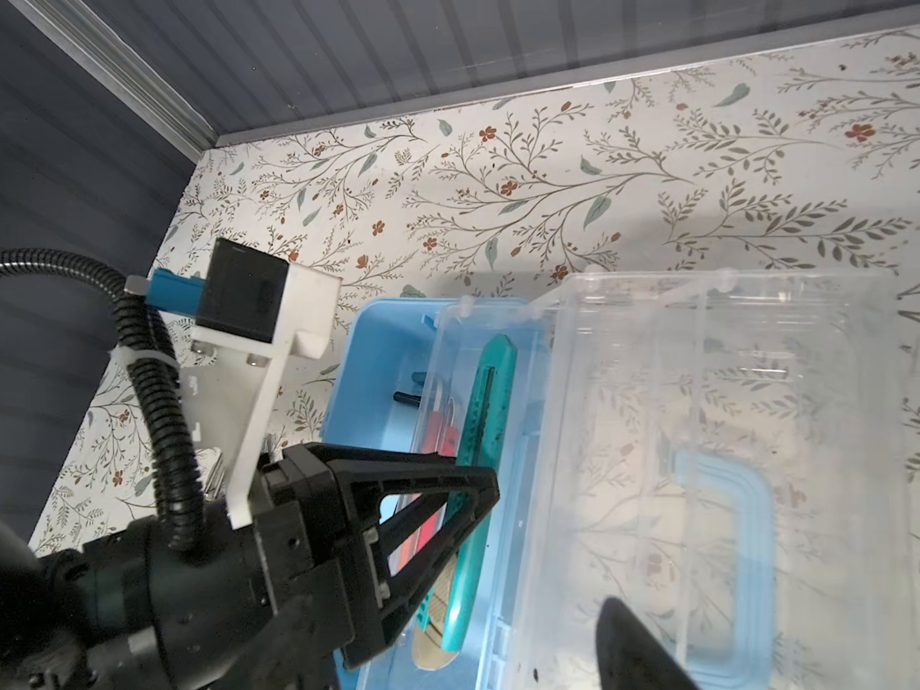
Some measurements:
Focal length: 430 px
<question>In which lateral direction, left or right, does the teal utility knife seen at (488, 400) sit relative to the gripper?</question>
<answer>right</answer>
<question>On which side, left or right, of the fingers is the blue handle seen at (729, 568)?</question>
<answer>right</answer>
<question>Give the depth of the blue handle seen at (729, 568) relative to the camera.</question>
<answer>259 millimeters</answer>
<question>Looking down the gripper's axis, how far ahead of the tips is the teal utility knife seen at (488, 400)?</question>
<answer>139 millimeters</answer>
